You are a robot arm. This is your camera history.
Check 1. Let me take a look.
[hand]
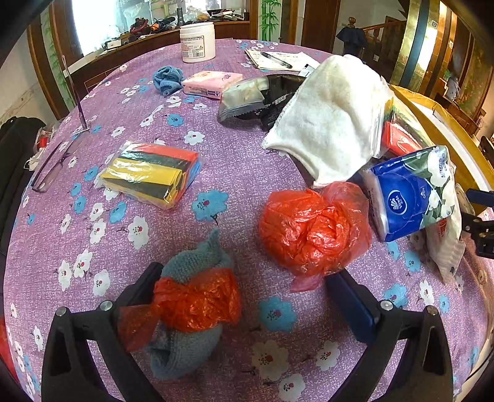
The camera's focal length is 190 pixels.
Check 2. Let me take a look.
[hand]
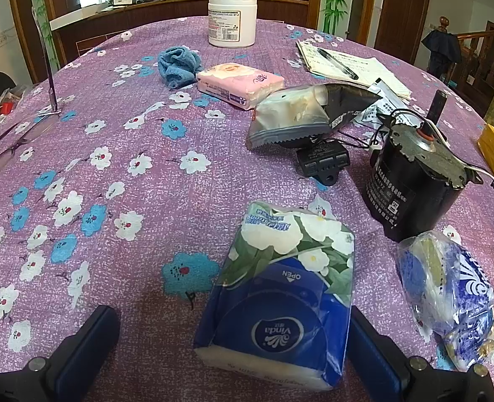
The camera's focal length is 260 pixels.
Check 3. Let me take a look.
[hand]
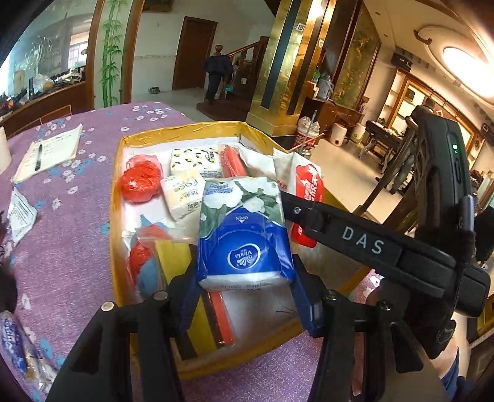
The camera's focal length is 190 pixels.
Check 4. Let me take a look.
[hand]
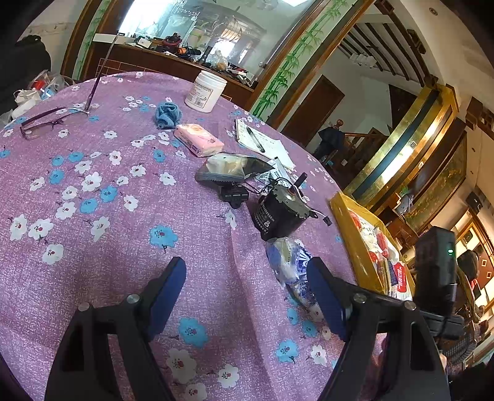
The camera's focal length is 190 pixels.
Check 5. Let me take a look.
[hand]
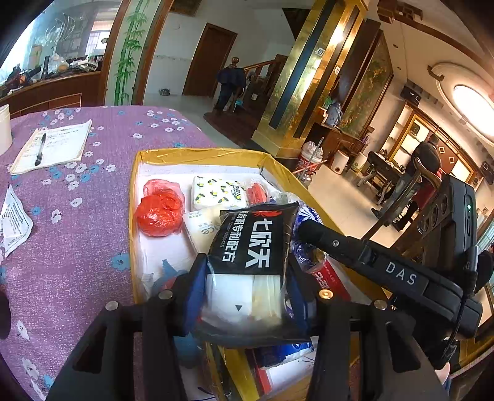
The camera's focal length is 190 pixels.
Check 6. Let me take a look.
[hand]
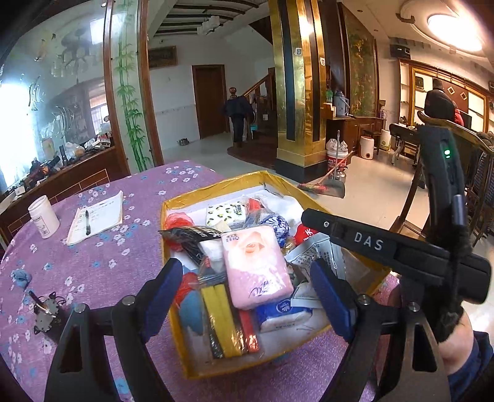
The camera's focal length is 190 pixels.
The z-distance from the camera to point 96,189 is 51.7 cm.
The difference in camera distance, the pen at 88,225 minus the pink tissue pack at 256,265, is 18.9 cm.
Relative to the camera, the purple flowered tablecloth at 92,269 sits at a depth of 24.8 cm.
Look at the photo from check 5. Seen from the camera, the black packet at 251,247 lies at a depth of 10.9 cm.
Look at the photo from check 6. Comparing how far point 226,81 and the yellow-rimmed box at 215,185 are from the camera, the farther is point 226,81.
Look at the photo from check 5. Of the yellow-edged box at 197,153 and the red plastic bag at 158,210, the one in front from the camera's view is the red plastic bag.
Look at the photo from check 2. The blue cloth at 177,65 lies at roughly 25.3 cm from the camera.
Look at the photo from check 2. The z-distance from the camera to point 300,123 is 14.9 cm.
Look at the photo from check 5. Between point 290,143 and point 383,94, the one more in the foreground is point 290,143.
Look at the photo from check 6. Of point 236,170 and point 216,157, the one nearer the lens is point 236,170.
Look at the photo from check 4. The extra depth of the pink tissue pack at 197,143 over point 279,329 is 13.0 cm.
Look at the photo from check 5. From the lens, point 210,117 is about 290.3 cm away.
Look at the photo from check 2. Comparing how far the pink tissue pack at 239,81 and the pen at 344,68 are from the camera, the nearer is the pink tissue pack.
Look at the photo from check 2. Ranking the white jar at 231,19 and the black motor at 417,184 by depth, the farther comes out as the white jar.
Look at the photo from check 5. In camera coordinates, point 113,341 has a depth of 4.1 cm.
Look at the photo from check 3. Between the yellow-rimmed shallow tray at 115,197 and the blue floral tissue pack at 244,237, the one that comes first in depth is the blue floral tissue pack.
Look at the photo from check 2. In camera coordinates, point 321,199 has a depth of 15.7 cm.
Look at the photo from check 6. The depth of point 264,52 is 395.0 cm.
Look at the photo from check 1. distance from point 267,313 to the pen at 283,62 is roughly 45.6 cm
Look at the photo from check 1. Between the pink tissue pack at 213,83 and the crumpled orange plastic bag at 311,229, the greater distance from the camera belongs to the pink tissue pack.
